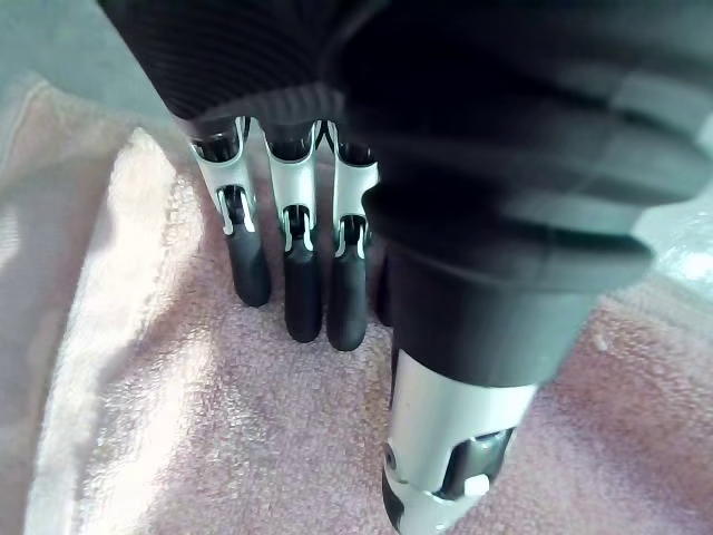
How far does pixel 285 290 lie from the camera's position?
12.8 centimetres

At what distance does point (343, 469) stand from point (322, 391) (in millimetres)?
28

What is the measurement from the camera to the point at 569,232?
51mm

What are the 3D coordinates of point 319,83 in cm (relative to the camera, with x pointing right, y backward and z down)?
(-0.8, -6.0, -3.5)

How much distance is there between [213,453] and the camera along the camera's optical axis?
4.73 inches

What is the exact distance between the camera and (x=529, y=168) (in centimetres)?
4.8

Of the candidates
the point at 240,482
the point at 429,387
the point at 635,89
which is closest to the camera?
the point at 635,89

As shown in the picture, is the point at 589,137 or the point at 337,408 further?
the point at 337,408

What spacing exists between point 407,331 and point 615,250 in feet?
0.120

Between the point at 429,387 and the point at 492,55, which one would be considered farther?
the point at 429,387

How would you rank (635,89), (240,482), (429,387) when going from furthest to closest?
1. (240,482)
2. (429,387)
3. (635,89)

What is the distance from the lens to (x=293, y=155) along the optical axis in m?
0.115

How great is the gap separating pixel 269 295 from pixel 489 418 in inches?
3.81

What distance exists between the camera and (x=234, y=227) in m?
0.121

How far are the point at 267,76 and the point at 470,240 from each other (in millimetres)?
49

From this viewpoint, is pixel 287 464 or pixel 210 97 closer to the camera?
pixel 210 97

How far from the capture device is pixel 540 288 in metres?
0.052

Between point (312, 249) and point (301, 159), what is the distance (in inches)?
1.26

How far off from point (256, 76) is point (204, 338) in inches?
3.95

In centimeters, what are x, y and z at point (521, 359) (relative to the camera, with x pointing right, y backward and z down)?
(2.7, -5.8, 1.4)

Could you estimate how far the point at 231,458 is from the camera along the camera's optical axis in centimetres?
12.0

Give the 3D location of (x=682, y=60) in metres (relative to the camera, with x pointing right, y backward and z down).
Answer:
(0.038, -0.039, -0.026)

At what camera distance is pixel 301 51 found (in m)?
0.057
